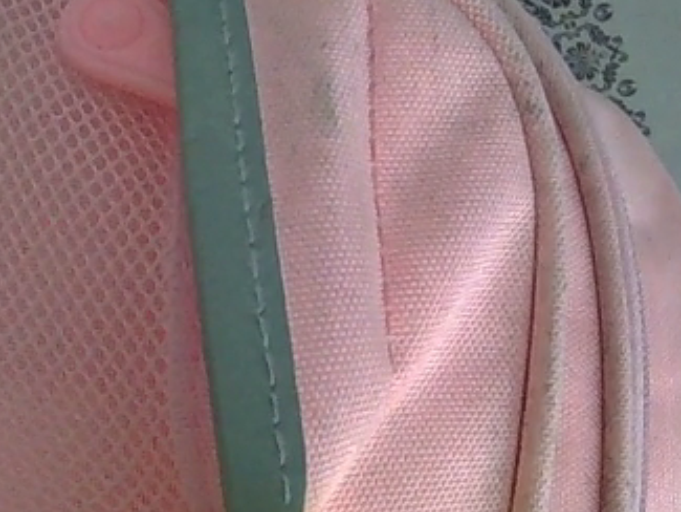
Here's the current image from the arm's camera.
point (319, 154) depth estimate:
105 mm
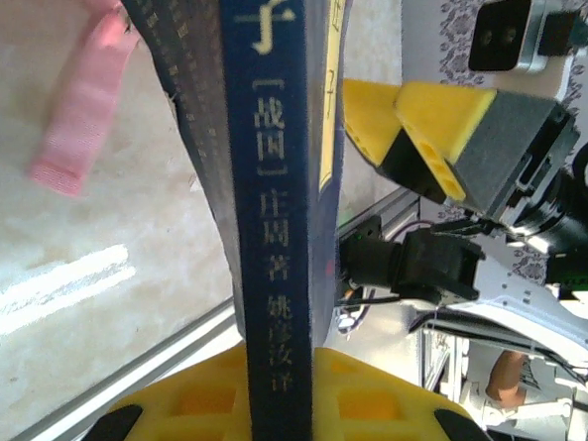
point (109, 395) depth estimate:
242 mm
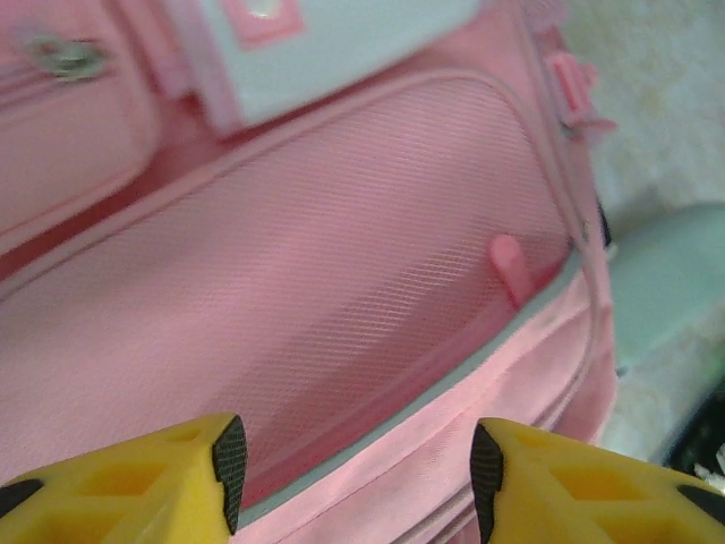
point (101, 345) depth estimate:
121 mm
